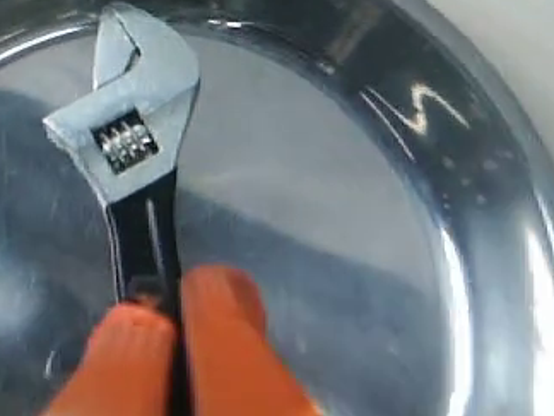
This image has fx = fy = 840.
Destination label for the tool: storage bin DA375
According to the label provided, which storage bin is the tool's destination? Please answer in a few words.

Storage bin DA375

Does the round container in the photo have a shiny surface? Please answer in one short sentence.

Yes, the round container has a shiny surface.

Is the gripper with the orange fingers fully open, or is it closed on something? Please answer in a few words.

Closed on the tool's handle

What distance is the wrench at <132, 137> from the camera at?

248 mm.

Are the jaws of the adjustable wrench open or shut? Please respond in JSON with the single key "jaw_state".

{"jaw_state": "open"}

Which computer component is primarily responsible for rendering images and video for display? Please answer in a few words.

The graphics processing unit (GPU)

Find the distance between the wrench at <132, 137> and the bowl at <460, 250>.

101 mm.

